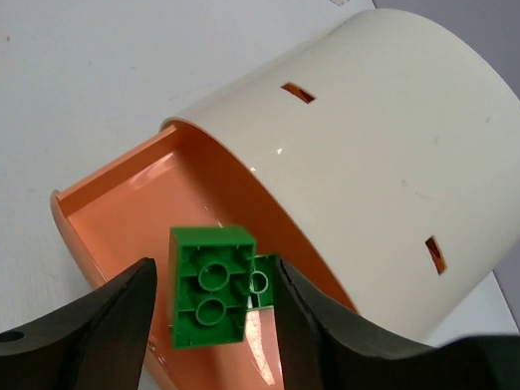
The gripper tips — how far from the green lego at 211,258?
1.2 cm.
